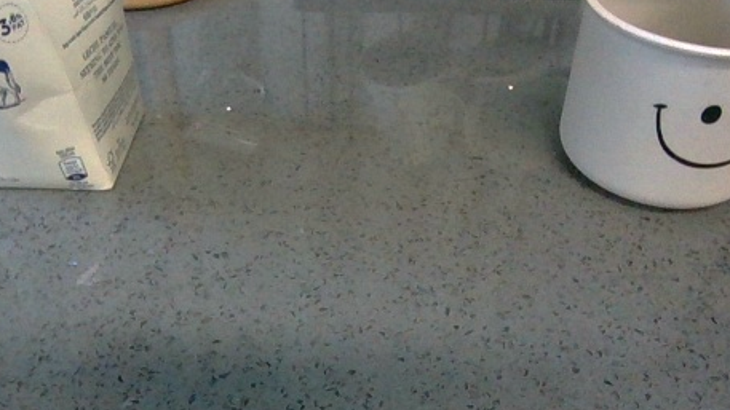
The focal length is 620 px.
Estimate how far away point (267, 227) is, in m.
0.279
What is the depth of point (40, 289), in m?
0.250
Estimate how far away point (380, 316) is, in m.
0.237
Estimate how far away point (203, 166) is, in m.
0.316
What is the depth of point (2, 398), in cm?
21.0
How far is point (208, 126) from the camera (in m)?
0.354
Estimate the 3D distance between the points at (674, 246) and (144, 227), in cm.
23.0
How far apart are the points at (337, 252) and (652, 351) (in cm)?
12.1
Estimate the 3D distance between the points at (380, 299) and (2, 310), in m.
0.147
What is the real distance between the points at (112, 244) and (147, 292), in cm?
3.4
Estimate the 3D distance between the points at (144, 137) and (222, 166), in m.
0.050
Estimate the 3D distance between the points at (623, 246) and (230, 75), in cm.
24.5
